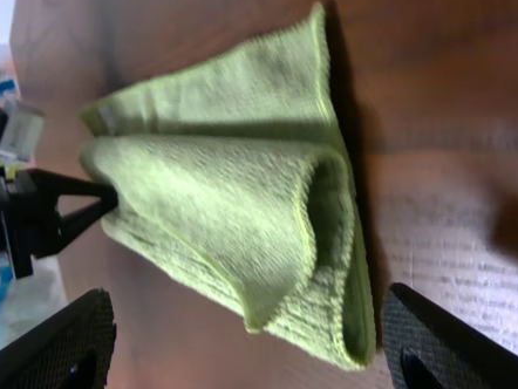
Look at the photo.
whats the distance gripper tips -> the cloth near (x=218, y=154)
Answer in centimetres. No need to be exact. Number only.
8

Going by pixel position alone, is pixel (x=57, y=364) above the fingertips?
no

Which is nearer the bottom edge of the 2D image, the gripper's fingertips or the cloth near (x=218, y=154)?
the gripper's fingertips

